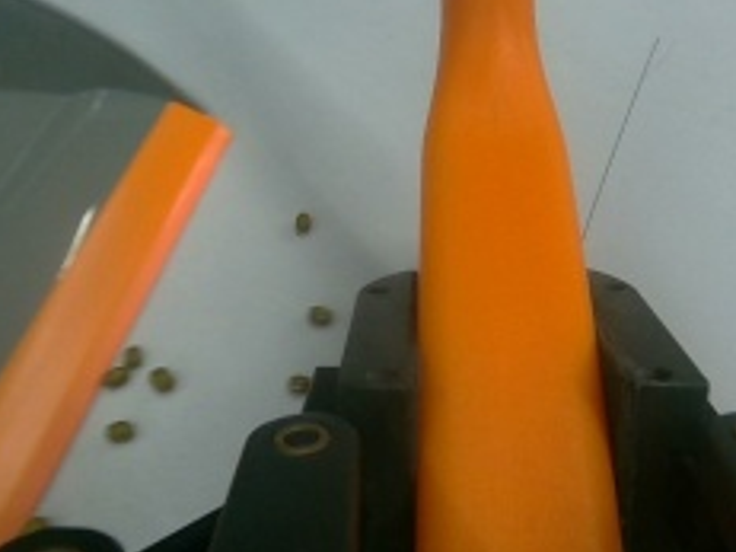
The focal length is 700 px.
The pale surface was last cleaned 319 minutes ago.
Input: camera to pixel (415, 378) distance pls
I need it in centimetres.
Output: 8.1
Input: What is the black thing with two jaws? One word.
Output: Gripper
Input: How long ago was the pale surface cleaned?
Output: It was last cleaned 319 minutes ago.
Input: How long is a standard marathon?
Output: About 42.2 kilometres
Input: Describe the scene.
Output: A dark gripper holds a smooth orange handle over a pale surface. Several small brownish-green pellets are scattered on the surface. At the left is a grey object with an orange edge.
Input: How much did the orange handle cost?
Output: I can't tell the orange handle's price from the photo.
